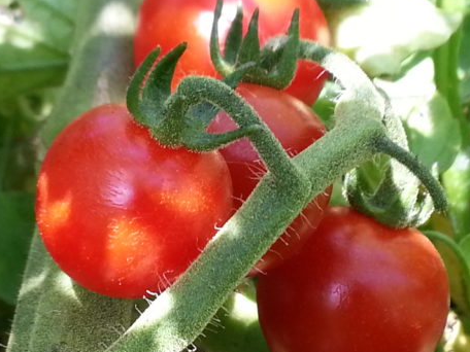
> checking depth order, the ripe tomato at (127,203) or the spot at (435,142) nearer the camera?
ripe tomato at (127,203)
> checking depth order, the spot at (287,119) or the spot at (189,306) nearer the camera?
spot at (189,306)
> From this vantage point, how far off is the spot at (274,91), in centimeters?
18.8
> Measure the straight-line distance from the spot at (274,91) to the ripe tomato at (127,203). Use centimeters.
3.3
